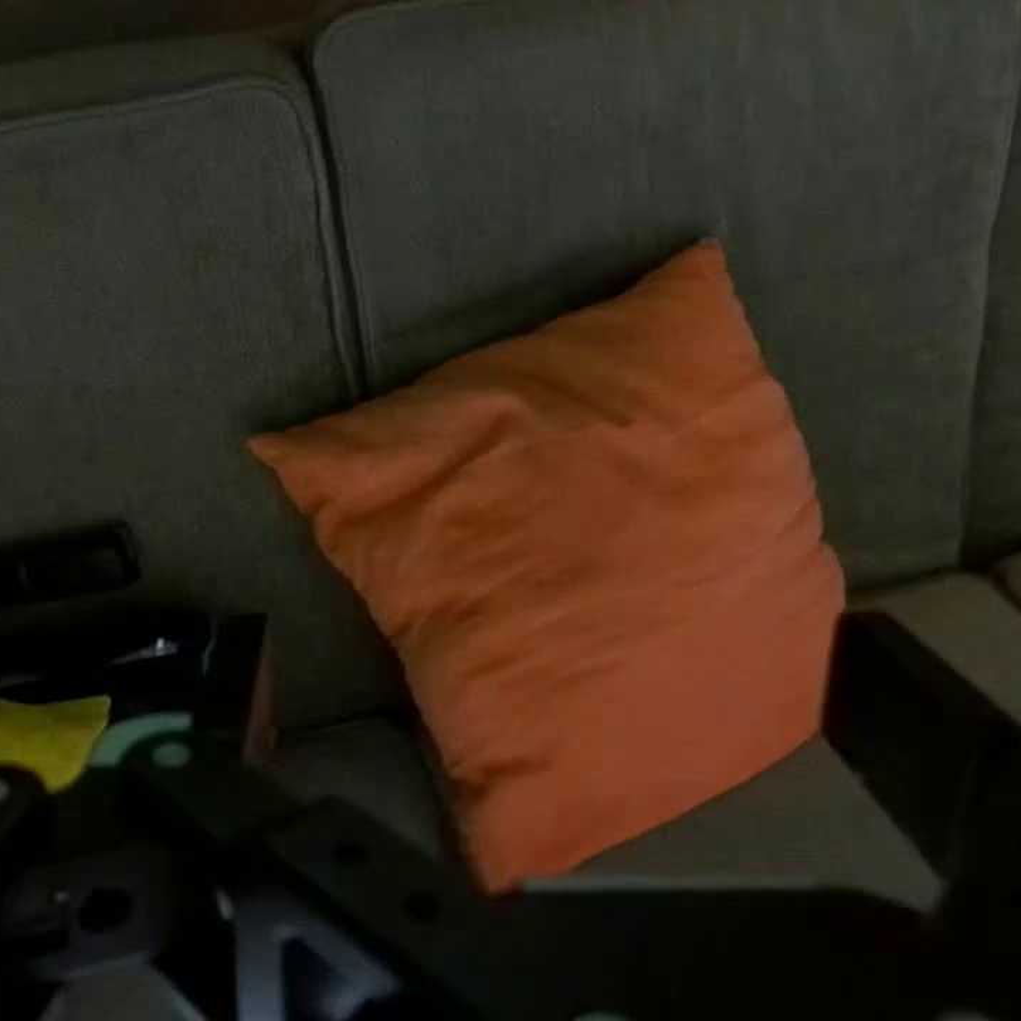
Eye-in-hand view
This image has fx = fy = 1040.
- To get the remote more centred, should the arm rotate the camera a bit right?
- No
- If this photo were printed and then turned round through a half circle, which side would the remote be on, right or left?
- Right
